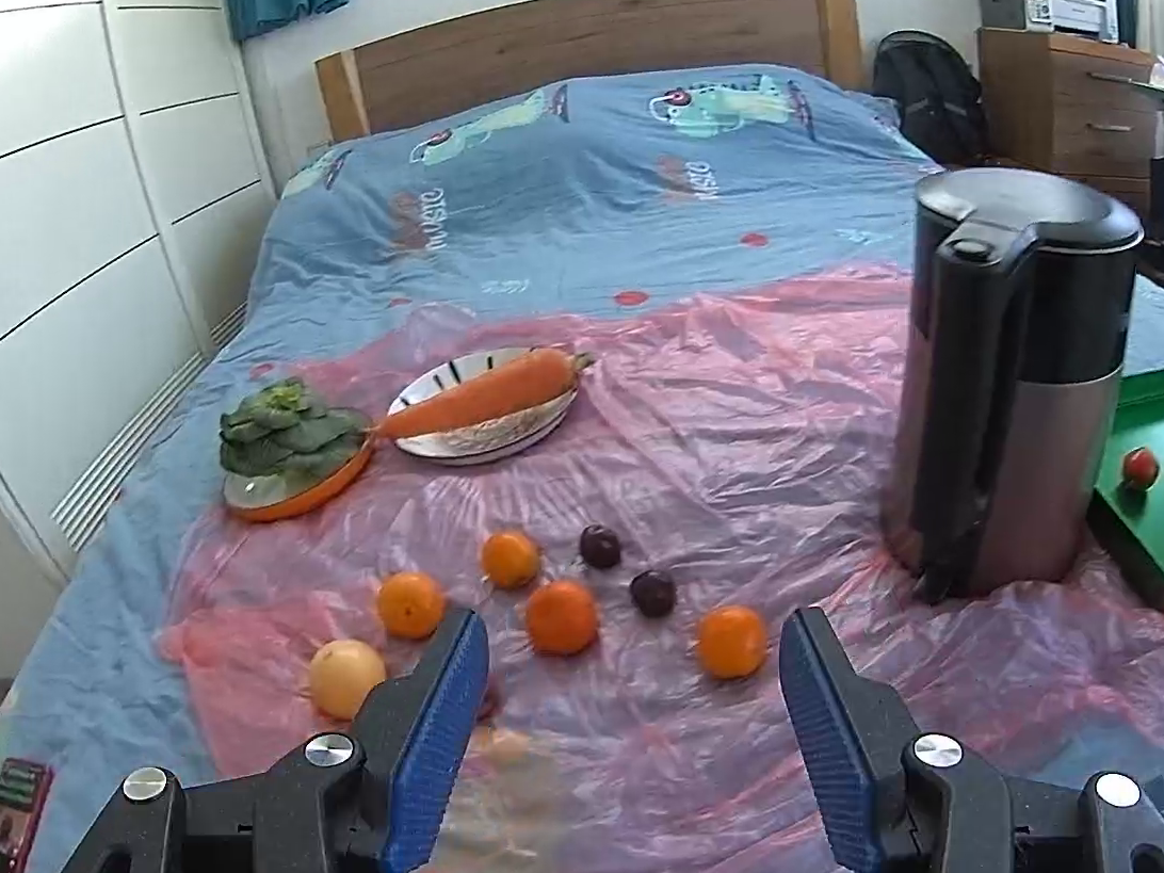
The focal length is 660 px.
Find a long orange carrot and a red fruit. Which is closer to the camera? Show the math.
Long orange carrot: at (538, 376), depth ≈ 59.0 cm
Red fruit: at (1143, 463), depth ≈ 37.4 cm
Compare the depths: 37.4 < 59.0
Answer: red fruit
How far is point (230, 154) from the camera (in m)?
1.440
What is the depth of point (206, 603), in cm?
44.2
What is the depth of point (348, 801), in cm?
7.0
